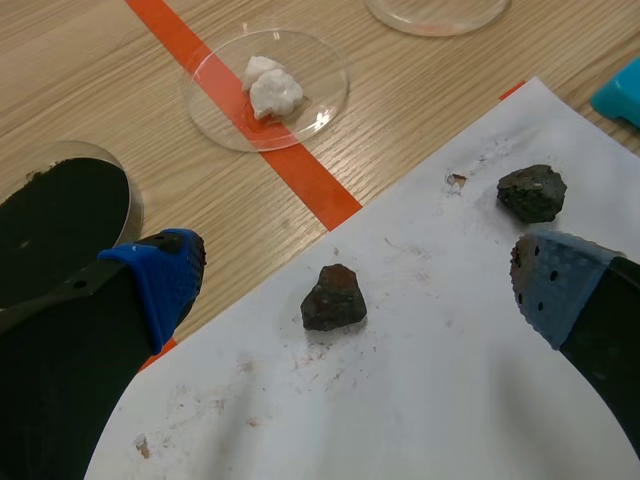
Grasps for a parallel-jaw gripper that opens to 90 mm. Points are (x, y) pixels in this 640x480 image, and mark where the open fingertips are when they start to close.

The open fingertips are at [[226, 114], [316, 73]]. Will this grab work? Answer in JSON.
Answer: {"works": true}

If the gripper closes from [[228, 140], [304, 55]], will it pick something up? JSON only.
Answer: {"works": true}

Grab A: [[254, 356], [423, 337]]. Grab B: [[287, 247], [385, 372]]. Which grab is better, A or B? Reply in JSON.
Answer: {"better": "B", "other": "slips"}

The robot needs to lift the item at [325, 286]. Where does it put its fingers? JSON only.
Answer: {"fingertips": [[274, 311], [387, 288]]}

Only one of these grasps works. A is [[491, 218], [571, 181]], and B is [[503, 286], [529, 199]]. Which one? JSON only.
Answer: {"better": "A", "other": "finger_hits_object"}

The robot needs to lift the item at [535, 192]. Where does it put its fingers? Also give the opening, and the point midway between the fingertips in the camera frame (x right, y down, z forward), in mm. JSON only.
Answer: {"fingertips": [[506, 261], [552, 142]], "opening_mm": 68, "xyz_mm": [92, -22, 173]}

